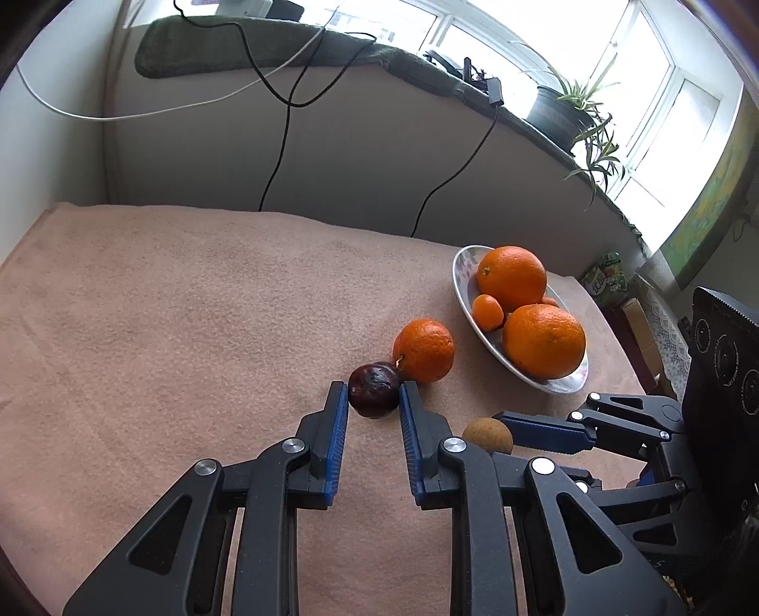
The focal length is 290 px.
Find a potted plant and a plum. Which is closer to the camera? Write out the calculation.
Potted plant: at (568, 116), depth: about 38.5 cm
Plum: at (373, 384), depth: about 11.9 cm
Comparison: 11.9 < 38.5
Answer: plum
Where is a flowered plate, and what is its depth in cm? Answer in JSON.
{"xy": [467, 257], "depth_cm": 27.5}
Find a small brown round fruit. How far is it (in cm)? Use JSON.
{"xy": [486, 433], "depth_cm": 12.0}
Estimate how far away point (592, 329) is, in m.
0.372
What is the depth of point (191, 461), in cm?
10.8
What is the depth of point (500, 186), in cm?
44.4
